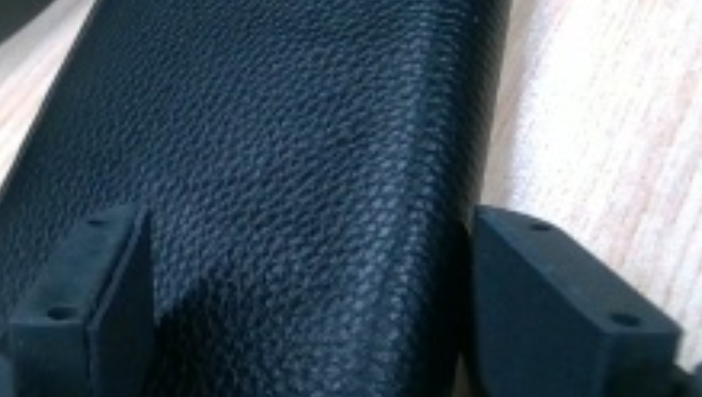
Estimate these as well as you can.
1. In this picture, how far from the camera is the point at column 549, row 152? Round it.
Roughly 13 cm from the viewpoint.
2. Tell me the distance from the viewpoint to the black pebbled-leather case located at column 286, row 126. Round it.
About 11 cm from the camera.
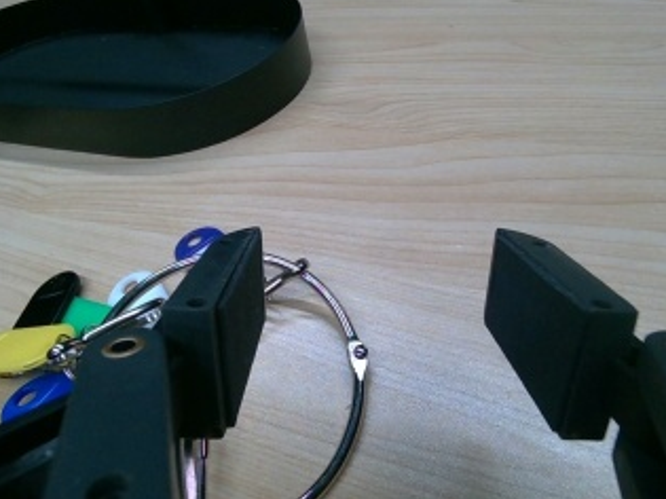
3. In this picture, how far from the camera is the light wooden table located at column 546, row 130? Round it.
Roughly 21 cm from the viewpoint.
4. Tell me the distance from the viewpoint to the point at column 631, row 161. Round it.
About 19 cm from the camera.
